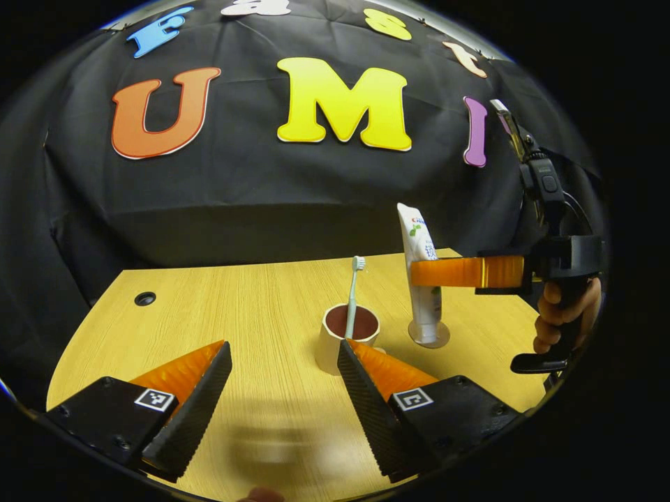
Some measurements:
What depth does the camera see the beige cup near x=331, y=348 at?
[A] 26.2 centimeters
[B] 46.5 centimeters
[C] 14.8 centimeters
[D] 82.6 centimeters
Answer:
A
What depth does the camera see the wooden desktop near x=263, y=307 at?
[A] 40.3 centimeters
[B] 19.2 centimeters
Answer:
A
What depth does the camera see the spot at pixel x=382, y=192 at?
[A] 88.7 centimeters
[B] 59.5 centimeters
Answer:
B
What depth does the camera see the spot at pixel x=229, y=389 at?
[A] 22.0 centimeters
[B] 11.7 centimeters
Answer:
A
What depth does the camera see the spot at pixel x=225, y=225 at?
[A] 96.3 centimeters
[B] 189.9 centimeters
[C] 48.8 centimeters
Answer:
C
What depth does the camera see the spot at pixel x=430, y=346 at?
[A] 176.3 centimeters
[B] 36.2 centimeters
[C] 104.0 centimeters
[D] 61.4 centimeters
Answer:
B
